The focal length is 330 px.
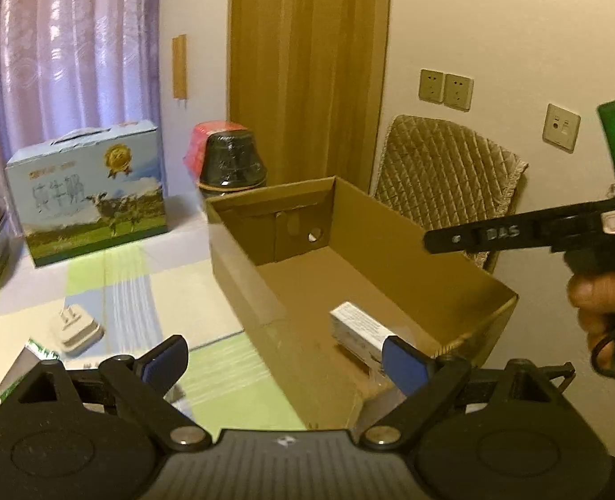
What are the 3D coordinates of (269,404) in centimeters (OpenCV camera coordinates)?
(-3.7, 15.9, 31.7)

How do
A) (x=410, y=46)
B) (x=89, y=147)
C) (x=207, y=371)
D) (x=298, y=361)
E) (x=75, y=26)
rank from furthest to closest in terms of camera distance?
(x=75, y=26) > (x=410, y=46) > (x=89, y=147) > (x=207, y=371) > (x=298, y=361)

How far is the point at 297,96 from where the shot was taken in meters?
0.78

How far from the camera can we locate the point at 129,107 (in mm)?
1167

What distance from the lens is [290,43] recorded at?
0.69m

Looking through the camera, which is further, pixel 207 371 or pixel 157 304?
pixel 157 304

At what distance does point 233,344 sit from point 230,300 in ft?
0.22

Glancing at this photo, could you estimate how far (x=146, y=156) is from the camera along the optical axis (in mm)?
487

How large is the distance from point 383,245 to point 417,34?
2.303 ft

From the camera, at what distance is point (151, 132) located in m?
0.47

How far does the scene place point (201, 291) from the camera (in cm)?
45.7

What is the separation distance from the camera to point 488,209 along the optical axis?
2.264ft

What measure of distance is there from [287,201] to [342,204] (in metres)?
0.09

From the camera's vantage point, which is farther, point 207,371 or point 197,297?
point 197,297

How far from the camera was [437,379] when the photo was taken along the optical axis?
0.08m

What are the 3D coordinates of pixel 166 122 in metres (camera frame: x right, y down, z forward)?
(-0.567, -0.527, 1.205)

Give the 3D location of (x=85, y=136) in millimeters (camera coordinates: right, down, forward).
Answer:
(-370, -196, 449)

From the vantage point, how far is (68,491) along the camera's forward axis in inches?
1.31

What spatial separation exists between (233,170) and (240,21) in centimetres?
37.5

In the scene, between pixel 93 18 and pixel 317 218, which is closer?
pixel 317 218

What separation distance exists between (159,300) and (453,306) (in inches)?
15.24

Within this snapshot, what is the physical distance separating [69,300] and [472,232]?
51.2cm

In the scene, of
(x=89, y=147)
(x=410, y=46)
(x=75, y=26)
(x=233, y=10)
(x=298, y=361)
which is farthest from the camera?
(x=75, y=26)
